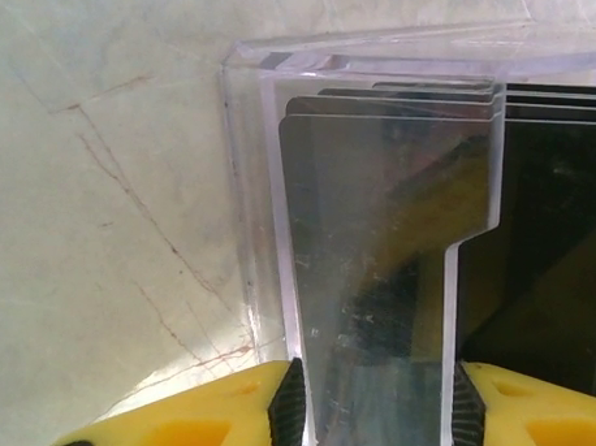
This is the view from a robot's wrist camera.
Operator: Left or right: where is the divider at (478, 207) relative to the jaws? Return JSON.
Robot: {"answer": "right"}
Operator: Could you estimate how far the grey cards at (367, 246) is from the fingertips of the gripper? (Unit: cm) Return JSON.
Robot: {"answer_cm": 2.7}
